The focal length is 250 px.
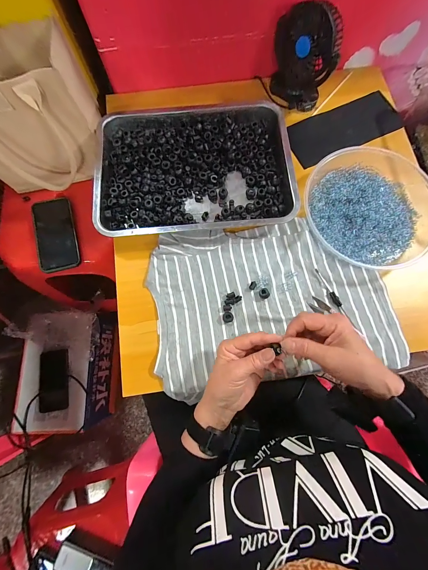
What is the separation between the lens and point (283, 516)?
223mm

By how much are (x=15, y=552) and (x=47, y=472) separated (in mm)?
290

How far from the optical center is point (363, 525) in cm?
20.4

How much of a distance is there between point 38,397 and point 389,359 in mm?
871

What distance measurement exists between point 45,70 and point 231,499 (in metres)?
0.602

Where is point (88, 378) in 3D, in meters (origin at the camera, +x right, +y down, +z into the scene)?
(-0.362, 0.269, 0.726)

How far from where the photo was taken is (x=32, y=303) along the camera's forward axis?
763mm

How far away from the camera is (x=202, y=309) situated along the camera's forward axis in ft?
1.377

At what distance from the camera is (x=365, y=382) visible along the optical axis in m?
0.283

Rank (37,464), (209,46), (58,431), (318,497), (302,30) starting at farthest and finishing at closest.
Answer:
(37,464) → (58,431) → (209,46) → (302,30) → (318,497)

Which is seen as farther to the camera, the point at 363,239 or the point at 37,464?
the point at 37,464

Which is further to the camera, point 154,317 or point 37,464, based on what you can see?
point 37,464

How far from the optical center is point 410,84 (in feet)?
2.032

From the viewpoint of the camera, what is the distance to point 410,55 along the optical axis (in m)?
0.559

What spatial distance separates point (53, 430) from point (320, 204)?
2.875 feet

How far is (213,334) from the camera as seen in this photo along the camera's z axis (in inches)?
16.24

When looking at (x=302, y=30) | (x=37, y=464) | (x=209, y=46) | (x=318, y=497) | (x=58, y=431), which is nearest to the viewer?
(x=318, y=497)

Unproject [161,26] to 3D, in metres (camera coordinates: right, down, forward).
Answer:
(-0.091, -0.454, 0.442)

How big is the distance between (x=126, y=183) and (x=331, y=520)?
1.744ft

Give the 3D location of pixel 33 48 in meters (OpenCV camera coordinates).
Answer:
(-0.300, -0.392, 0.418)

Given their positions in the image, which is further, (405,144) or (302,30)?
(405,144)

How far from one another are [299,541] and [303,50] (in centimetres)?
67.1

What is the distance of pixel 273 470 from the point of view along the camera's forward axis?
274 mm
